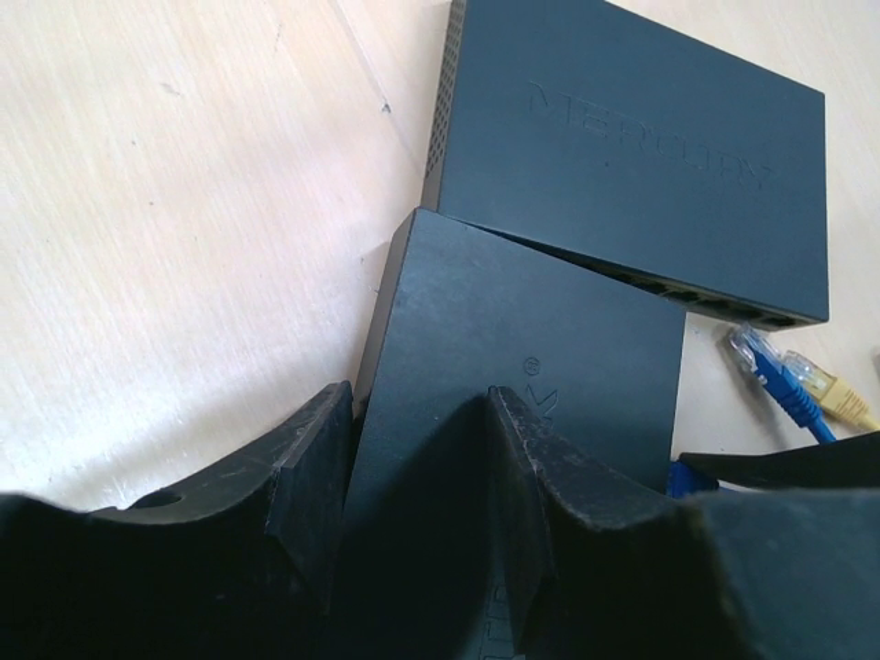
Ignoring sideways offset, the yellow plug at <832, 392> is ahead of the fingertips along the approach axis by 38 mm.
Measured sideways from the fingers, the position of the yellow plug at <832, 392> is 165 mm to the right.
